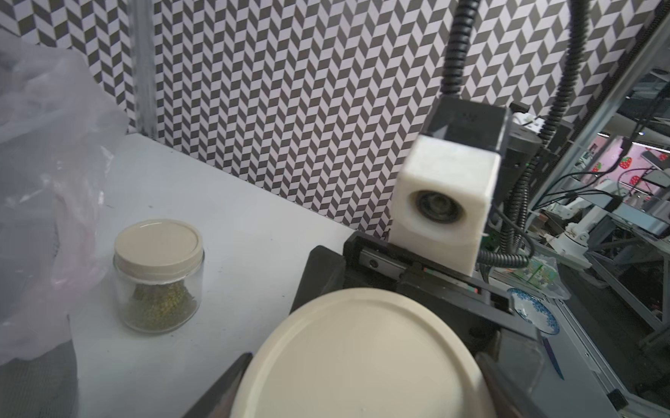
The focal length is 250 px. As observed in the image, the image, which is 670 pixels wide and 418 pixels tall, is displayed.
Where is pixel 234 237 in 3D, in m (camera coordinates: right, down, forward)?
(-0.191, 0.053, 0.500)

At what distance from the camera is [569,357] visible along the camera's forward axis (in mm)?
519

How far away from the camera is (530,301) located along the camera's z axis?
1.823 ft

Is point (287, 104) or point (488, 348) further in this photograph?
point (287, 104)

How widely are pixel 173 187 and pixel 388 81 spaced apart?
1.699ft

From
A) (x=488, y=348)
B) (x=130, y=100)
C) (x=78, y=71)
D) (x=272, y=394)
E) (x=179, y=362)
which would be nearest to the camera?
(x=272, y=394)

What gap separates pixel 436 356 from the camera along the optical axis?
79 mm

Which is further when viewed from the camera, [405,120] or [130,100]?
[130,100]

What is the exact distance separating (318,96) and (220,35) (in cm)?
25.5

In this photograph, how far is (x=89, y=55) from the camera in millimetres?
570

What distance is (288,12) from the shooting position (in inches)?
21.89

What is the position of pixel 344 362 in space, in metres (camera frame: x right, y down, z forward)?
(0.003, 0.045, 0.078)

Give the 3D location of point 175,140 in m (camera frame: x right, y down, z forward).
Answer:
(-0.445, -0.179, 0.740)

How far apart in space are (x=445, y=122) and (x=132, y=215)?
547 mm

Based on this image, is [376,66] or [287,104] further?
[287,104]

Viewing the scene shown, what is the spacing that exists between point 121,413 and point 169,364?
0.05 meters

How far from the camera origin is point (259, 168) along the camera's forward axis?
2.360 feet

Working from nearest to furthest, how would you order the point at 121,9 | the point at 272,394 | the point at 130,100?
the point at 272,394 → the point at 121,9 → the point at 130,100

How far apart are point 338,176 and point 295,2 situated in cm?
36.3

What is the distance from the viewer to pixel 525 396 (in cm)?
6.6

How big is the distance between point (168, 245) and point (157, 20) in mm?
602

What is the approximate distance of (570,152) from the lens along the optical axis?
0.53 meters

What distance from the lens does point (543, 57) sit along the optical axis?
492 millimetres
